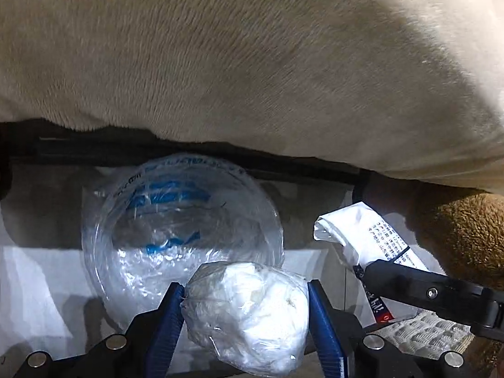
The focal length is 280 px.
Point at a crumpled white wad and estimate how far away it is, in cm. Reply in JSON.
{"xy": [248, 319], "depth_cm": 8.9}
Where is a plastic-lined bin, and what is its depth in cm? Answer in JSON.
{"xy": [182, 230], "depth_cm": 44.4}
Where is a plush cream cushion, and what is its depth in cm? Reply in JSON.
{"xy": [223, 52], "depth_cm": 8.7}
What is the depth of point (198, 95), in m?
0.114
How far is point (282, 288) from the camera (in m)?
0.099
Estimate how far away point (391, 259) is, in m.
0.140
